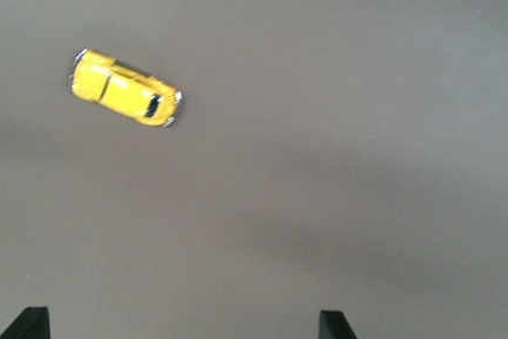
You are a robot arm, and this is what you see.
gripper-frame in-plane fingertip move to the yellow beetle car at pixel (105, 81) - left: 9.6 centimetres, up: 9.7 centimetres
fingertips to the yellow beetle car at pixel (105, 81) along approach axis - 29.6 centimetres
